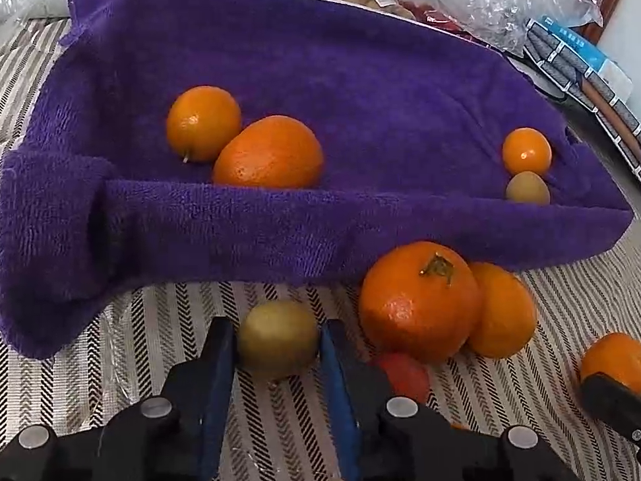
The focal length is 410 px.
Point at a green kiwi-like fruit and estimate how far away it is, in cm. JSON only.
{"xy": [278, 339], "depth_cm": 11.2}
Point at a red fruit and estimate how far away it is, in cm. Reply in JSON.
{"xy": [405, 374], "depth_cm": 11.2}
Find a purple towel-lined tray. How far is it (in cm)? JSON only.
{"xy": [349, 225], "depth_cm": 13.1}
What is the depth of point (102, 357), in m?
0.113
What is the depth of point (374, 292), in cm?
12.7
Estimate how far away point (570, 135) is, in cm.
25.2
